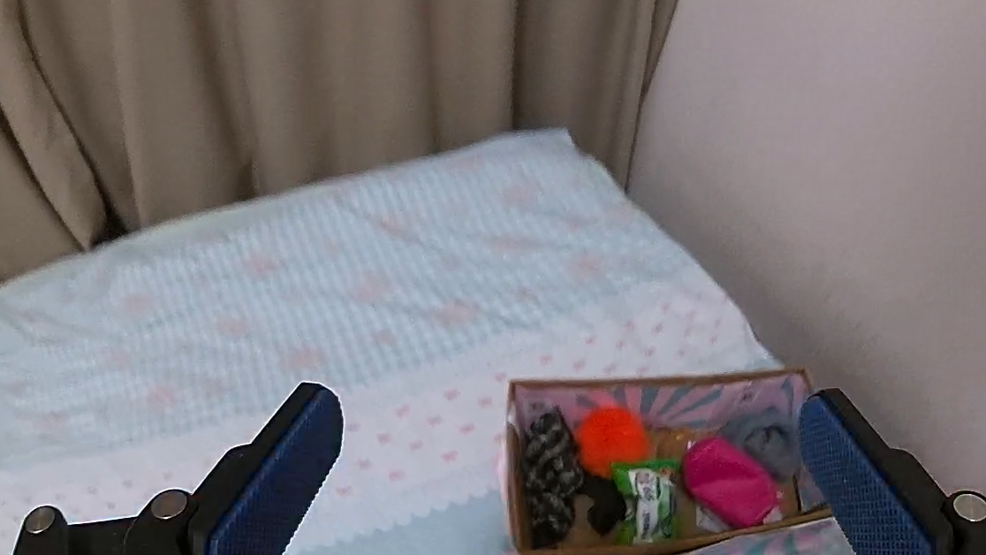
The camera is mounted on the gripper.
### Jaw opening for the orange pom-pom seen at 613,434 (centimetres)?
Close to 6.7 cm.

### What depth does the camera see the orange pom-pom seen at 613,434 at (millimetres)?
Close to 512 mm.

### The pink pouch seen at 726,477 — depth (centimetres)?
Estimated at 46.9 cm.

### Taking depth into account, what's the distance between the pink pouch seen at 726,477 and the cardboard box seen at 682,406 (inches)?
Approximately 3.7 in.

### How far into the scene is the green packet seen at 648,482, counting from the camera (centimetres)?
About 48.2 cm from the camera.

